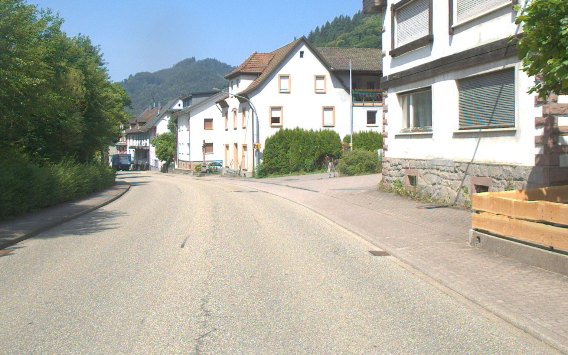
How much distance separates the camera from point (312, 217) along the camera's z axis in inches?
650

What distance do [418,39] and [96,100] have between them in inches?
993

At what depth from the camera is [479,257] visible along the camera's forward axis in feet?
29.7

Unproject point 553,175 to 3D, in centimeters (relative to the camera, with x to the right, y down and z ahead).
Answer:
(558, -4, 1260)

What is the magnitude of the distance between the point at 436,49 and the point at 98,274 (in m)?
12.8

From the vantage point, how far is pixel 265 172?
48.8 m

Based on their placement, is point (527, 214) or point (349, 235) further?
point (349, 235)

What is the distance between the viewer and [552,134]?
41.3ft

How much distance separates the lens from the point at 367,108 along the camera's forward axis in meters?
56.2

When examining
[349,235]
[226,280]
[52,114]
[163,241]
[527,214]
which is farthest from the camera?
[52,114]

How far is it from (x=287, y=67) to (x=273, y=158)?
30.9 feet

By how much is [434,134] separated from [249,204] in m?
6.79

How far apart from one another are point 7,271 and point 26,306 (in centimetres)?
273

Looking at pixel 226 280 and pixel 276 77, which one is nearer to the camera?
pixel 226 280

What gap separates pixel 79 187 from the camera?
24768 mm

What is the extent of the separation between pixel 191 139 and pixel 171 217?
199 feet

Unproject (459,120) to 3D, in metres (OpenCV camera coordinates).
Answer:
(4.87, -1.51, 16.74)

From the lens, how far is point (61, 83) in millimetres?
30700

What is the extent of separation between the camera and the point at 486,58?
48.3 feet

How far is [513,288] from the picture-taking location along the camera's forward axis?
23.4 ft

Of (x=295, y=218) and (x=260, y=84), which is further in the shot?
(x=260, y=84)

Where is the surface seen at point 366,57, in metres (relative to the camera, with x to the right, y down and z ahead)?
(8.03, -11.09, 58.08)

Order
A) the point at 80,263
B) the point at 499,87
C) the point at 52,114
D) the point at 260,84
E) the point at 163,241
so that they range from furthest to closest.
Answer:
the point at 260,84 → the point at 52,114 → the point at 499,87 → the point at 163,241 → the point at 80,263
